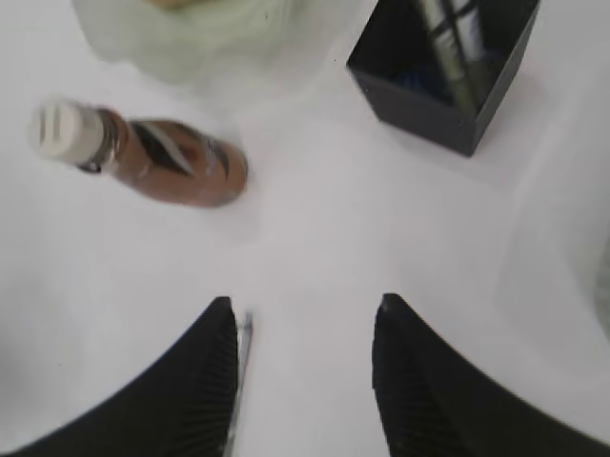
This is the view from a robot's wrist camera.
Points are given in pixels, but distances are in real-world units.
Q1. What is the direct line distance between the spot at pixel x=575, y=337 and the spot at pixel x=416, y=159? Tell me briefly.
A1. approx 149 mm

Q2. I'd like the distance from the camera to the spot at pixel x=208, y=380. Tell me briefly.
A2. About 89 mm.

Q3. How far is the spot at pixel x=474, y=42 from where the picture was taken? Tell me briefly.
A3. Maybe 261 mm.

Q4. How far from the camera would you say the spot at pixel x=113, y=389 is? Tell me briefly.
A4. Its depth is about 387 mm.

